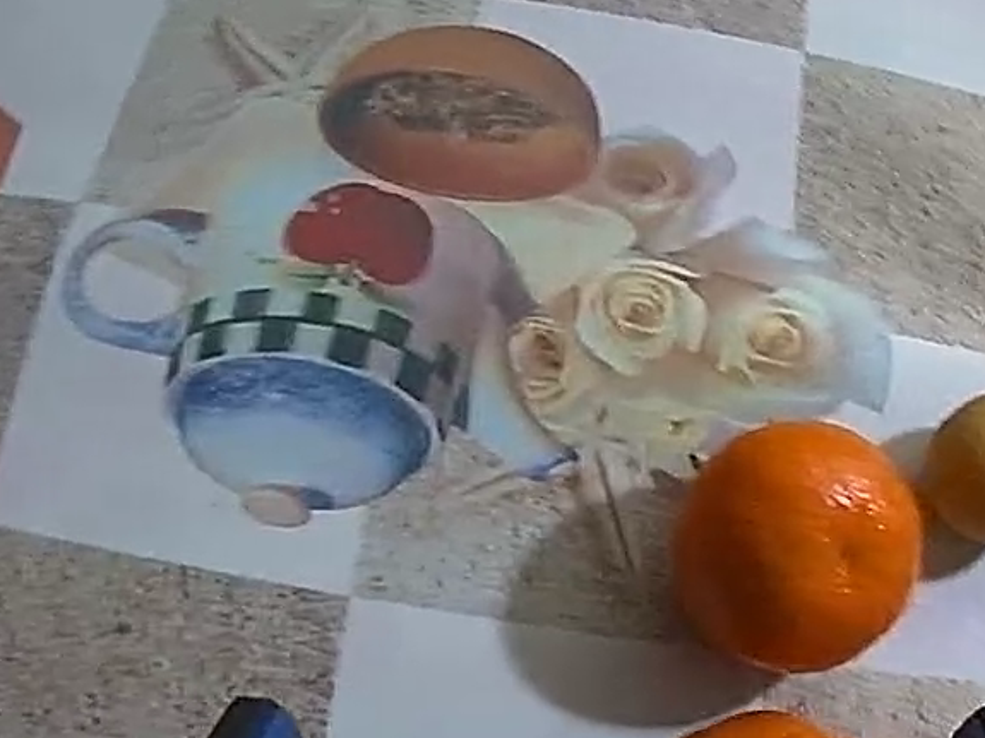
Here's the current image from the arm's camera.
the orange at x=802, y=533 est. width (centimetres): 3.5
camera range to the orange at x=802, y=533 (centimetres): 13.9
